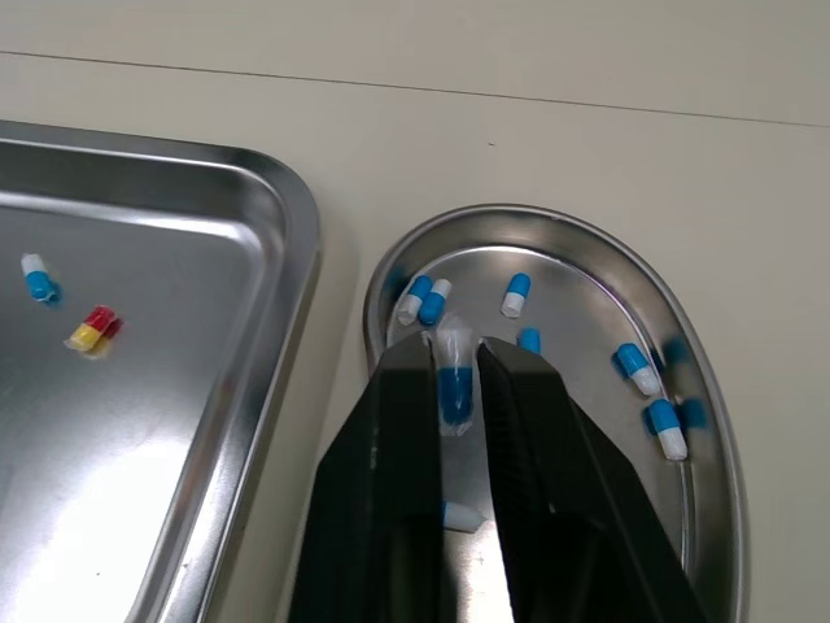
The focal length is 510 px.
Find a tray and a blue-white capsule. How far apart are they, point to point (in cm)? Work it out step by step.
Tray: pixel (598, 297), depth ≈ 20.6 cm
Blue-white capsule: pixel (641, 373), depth ≈ 18.3 cm
Difference in the image plane ≈ 2.9 cm
Depth difference = 20.6 − 18.3 = 2.3 cm
Straight-line distance = √(difference in the image plane² + depth difference²) = √(2.9² + 2.3²) = 3.7 cm
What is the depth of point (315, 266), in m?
0.19
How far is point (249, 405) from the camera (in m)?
0.16
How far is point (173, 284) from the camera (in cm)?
21.6
